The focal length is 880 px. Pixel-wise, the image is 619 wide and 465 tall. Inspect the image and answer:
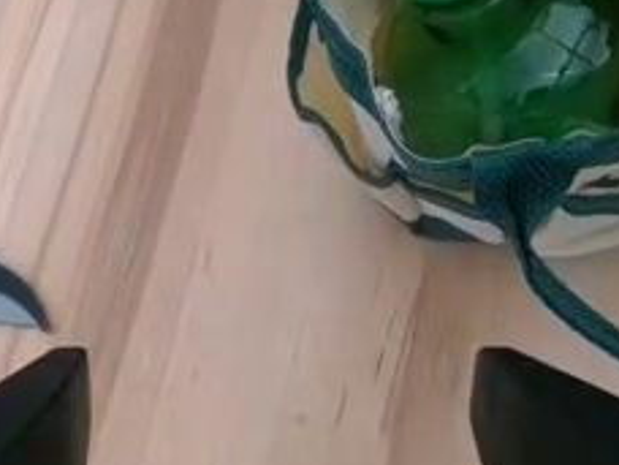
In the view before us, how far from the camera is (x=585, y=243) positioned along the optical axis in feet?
0.958

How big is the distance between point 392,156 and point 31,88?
9.12 inches

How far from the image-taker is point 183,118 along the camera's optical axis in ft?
1.258

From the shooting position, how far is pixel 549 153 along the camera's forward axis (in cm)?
20.3

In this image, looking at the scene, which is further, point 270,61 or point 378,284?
point 270,61

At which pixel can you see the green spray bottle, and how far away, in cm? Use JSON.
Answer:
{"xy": [500, 28], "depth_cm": 25.3}

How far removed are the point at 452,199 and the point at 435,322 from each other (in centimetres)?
12.9

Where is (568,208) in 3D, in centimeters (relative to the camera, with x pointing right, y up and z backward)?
(6.9, 0.7, -24.8)

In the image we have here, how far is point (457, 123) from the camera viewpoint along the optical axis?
0.259 metres

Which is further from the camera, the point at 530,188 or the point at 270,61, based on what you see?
the point at 270,61

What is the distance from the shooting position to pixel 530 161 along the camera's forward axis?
204 mm

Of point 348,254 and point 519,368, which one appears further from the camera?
point 348,254

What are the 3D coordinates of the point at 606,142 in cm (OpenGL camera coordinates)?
(6.6, 2.0, -20.6)

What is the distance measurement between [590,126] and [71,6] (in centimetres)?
24.9

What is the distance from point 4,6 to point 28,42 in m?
0.026

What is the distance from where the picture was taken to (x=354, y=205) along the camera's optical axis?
361mm

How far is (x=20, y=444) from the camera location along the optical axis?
0.253 ft

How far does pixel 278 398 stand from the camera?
342mm
